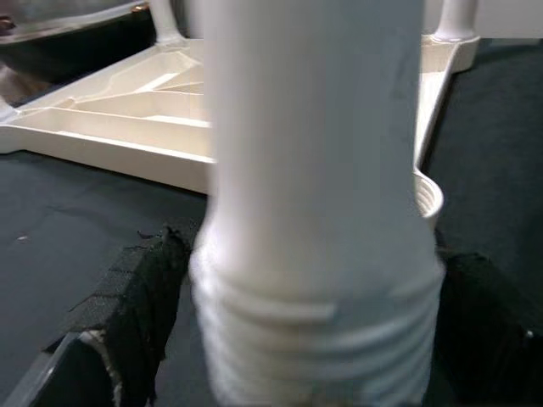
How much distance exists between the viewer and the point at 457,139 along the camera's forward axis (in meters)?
0.316

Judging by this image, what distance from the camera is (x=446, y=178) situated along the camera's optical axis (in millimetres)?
276

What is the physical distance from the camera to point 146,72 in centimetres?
55.2

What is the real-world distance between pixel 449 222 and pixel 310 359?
212 mm

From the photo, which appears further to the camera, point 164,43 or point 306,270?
point 164,43

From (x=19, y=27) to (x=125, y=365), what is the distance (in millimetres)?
899

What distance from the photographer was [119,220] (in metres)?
0.302

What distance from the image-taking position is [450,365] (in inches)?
2.96

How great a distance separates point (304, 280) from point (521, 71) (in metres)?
0.476

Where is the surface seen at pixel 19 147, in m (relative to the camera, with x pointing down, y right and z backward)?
(-0.071, -0.325, -0.438)

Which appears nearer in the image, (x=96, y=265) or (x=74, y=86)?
(x=96, y=265)

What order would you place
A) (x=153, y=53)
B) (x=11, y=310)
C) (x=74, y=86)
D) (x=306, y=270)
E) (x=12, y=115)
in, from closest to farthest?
(x=306, y=270)
(x=11, y=310)
(x=12, y=115)
(x=74, y=86)
(x=153, y=53)

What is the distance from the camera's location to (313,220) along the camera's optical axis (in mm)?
61

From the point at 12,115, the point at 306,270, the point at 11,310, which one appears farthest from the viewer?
the point at 12,115

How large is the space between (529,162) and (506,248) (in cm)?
10.2

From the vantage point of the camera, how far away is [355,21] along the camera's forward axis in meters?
0.053

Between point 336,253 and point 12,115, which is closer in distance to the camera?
point 336,253

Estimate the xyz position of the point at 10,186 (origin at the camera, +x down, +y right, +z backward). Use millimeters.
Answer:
(-18, -290, -377)

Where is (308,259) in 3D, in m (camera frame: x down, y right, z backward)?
(0.010, 0.006, -0.060)

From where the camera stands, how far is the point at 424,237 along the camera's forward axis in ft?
0.231

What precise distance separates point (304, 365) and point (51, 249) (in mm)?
292

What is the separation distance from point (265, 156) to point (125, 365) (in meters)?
0.047

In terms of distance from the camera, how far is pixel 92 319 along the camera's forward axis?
0.060m
